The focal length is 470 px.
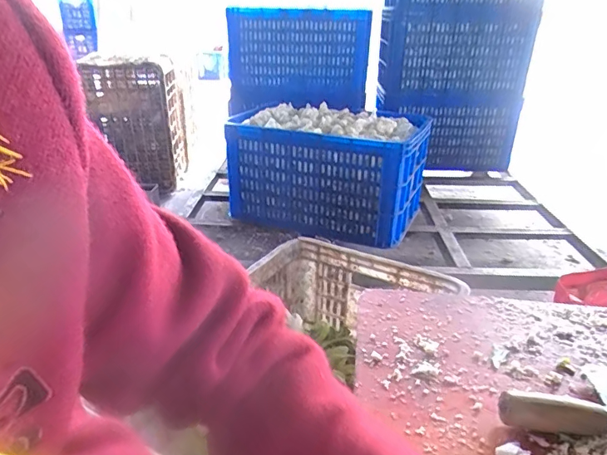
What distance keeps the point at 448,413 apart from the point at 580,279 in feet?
1.45

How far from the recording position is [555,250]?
140.2 centimetres

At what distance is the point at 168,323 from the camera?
0.25m

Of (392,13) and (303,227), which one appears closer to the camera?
(303,227)

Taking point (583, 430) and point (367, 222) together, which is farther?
point (367, 222)

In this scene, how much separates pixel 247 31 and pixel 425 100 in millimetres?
696

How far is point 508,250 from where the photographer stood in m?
1.49

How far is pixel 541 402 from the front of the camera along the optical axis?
0.40 metres

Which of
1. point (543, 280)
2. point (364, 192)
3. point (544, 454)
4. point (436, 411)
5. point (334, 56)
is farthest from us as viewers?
point (334, 56)

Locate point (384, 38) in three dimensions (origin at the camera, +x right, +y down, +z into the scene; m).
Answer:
(0.317, -0.739, 1.848)

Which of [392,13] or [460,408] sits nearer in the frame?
[460,408]

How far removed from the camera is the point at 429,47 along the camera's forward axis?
67.18 inches

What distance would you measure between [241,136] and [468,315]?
2.752ft

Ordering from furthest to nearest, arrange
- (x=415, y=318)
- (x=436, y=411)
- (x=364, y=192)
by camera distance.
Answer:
1. (x=364, y=192)
2. (x=415, y=318)
3. (x=436, y=411)

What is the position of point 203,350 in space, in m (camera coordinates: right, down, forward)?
(-0.060, 0.074, 0.284)

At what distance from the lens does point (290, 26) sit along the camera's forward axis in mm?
1648

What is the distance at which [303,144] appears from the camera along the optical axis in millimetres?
1196

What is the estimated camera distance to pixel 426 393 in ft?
1.47

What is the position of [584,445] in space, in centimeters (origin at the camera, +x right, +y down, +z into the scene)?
(23.2, 18.0, 39.1)

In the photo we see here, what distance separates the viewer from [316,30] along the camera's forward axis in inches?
65.23

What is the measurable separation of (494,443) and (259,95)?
4.717ft

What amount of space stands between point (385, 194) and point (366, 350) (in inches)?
27.15

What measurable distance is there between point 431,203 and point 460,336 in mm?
1053
